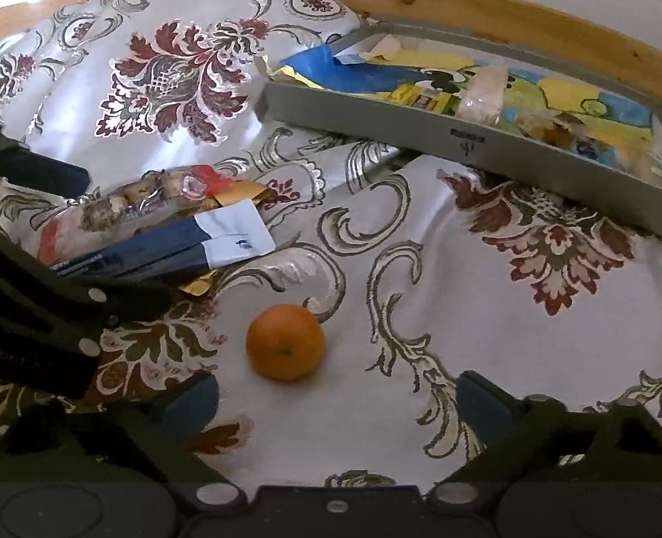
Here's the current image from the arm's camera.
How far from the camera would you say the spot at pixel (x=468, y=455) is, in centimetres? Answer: 15.3 centimetres
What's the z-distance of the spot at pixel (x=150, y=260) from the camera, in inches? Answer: 8.4 inches
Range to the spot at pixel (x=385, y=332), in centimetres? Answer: 20.7 centimetres
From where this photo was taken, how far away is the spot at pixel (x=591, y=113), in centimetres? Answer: 33.7 centimetres
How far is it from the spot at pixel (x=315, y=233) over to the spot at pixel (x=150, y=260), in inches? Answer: 3.7 inches
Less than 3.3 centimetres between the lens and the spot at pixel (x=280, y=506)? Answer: no
